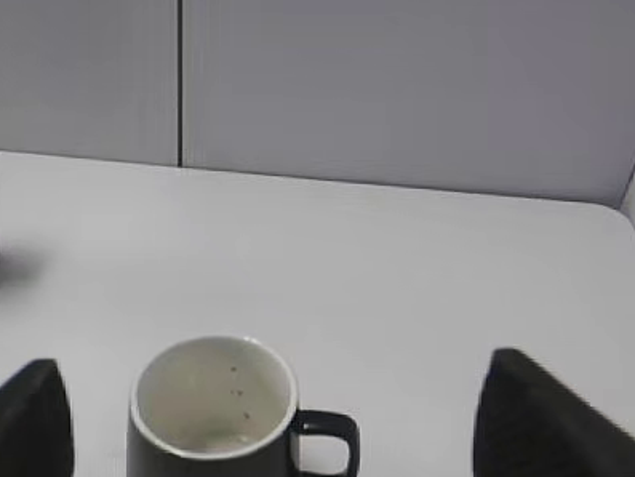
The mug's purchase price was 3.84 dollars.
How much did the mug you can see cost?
The mug cost 3.84 dollars.
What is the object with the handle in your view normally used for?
Holding drinks
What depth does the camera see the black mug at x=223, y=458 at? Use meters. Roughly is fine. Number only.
0.33
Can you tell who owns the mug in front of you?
No, I can't tell from the photo who owns the mug.
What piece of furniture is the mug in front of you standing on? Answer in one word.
Table
